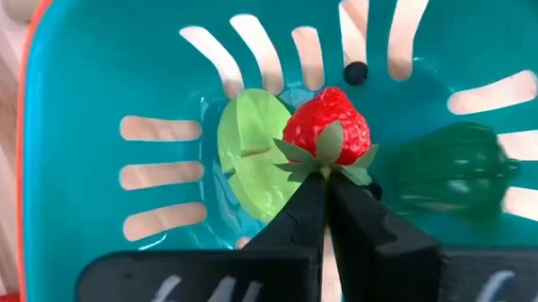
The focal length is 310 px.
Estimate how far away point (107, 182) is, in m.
0.15
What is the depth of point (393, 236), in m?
0.06
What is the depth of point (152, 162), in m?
0.18
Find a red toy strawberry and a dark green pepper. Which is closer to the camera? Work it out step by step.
Red toy strawberry: at (326, 146), depth ≈ 10.6 cm
Dark green pepper: at (456, 169), depth ≈ 14.0 cm
Depths: 10.6 < 14.0
Answer: red toy strawberry
